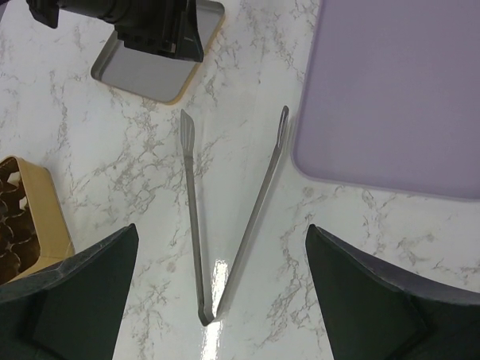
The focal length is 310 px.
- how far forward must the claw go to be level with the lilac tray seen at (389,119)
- 21.9 centimeters from the fingertips.
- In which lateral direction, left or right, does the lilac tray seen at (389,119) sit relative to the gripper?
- Right, judging by the image.
